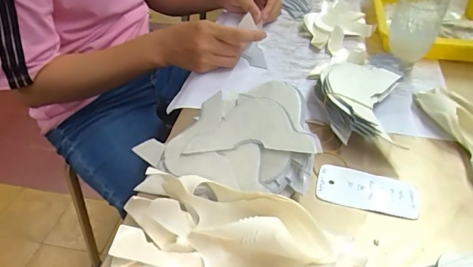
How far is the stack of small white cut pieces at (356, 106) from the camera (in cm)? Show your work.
Endpoints: (316, 84), (398, 84)
True size ≈ 10.2 cm
Apparent size = 398 − 316 = 82 px
Focal length ≈ 400 px
Distance from the camera = focal length × true size ÷ apparent size = 400 × 10.2 ÷ 82 = 49.8 cm
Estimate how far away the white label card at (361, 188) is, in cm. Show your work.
Endpoints: (316, 182), (418, 204)
True size ≈ 11.1 cm
Apparent size = √((418 − 316)² + (204 − 182)²) = 104 px
Distance from the camera = focal length × true size ÷ apparent size = 400 × 11.1 ÷ 104 = 42.7 cm
